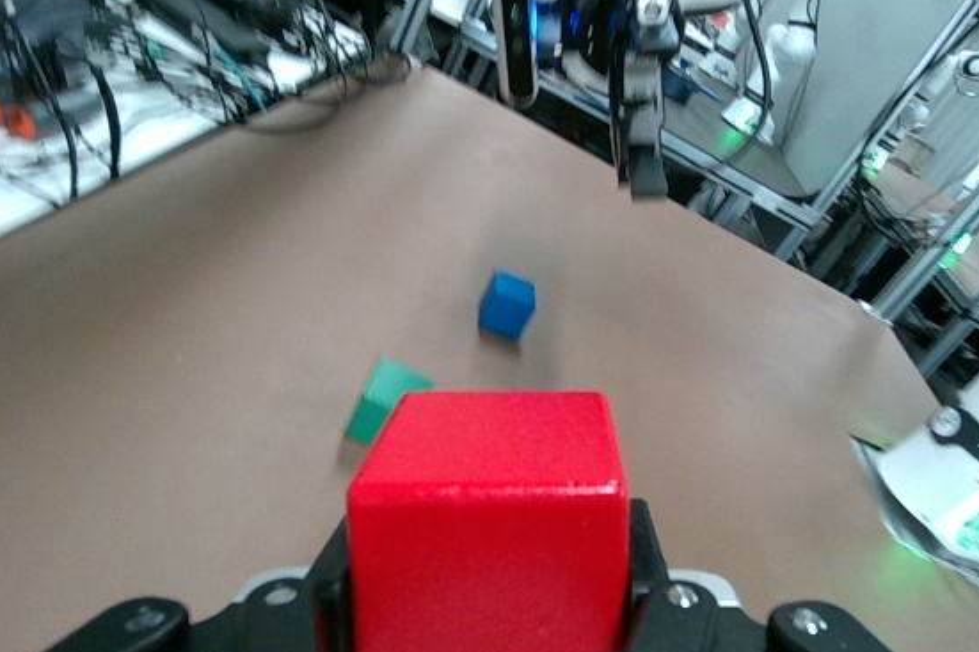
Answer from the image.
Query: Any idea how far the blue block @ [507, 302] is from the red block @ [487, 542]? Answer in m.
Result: 0.620 m
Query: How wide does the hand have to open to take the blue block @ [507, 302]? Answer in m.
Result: 0.057 m
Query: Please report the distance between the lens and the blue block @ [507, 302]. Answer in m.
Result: 0.736 m
